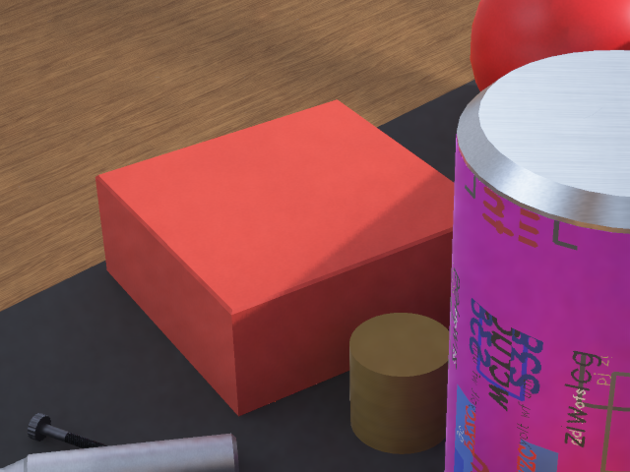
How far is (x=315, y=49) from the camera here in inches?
93.53

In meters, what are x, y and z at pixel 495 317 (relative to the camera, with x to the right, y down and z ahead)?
(0.034, 0.015, 0.269)

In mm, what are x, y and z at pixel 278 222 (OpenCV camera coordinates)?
(-10, -4, 401)

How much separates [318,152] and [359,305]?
0.06 m

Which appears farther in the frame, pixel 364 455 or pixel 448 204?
pixel 448 204

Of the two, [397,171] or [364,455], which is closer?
[364,455]

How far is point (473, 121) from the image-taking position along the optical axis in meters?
0.27

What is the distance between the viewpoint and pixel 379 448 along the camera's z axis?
37.2cm

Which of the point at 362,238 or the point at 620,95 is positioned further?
the point at 362,238

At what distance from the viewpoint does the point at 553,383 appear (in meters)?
0.27

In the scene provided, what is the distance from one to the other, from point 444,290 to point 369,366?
0.05 meters

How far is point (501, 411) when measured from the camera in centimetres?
27.9

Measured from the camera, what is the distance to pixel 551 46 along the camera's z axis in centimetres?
46.2

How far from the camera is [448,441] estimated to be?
1.013 ft

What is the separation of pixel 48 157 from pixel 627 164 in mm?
1896

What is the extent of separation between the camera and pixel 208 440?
1.185 ft

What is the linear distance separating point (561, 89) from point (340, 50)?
2111 mm
